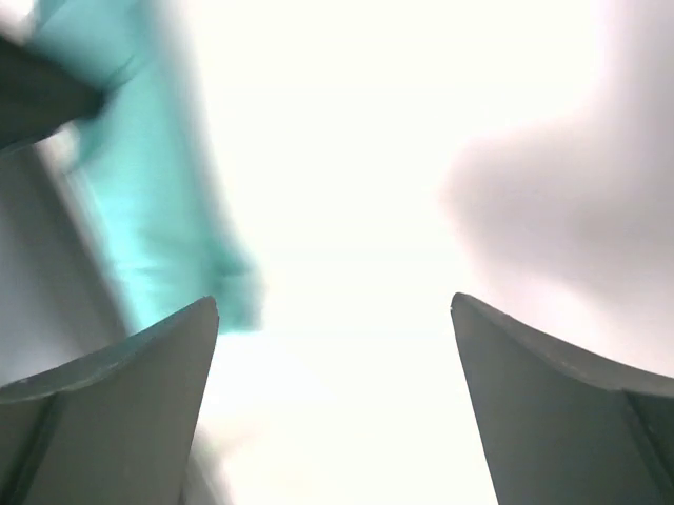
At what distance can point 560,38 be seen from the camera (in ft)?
0.45

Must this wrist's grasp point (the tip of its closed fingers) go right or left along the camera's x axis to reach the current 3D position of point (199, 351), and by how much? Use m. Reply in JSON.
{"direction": "left", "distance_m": 0.042}

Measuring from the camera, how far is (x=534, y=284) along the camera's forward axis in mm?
173

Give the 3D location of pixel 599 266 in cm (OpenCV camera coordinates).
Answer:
(10.3, 0.4, 15.7)

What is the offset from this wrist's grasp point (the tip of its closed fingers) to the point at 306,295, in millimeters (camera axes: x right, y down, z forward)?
(-17, 5, 97)

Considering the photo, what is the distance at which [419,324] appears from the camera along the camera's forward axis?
211 mm

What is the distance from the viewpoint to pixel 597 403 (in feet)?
0.22

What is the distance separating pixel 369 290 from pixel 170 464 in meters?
0.14

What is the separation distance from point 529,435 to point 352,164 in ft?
0.48

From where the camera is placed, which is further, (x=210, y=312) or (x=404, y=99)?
(x=404, y=99)

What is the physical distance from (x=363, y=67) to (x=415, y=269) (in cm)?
9.9

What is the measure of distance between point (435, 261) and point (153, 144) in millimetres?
173

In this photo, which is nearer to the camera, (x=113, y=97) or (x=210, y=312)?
(x=210, y=312)

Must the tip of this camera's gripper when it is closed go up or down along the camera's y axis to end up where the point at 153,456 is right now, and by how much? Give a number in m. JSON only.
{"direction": "down", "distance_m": 0.030}

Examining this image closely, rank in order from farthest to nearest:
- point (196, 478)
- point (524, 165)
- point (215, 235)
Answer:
point (196, 478) → point (215, 235) → point (524, 165)

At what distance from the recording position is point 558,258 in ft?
0.54

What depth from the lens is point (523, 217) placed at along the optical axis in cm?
16.8

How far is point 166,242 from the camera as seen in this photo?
0.25m

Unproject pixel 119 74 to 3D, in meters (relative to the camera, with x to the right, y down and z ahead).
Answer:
(-0.120, -0.101, 0.220)

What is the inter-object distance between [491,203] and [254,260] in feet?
0.49

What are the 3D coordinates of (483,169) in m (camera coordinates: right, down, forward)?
(0.062, -0.037, 0.171)

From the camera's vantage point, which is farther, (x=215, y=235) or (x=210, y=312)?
(x=215, y=235)

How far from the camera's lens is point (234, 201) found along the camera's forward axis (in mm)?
250

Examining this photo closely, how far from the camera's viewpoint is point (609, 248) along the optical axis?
0.15 meters

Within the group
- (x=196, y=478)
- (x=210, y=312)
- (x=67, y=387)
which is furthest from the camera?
(x=196, y=478)

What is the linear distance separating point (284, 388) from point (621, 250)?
22.5cm

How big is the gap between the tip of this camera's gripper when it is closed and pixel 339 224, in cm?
7.8
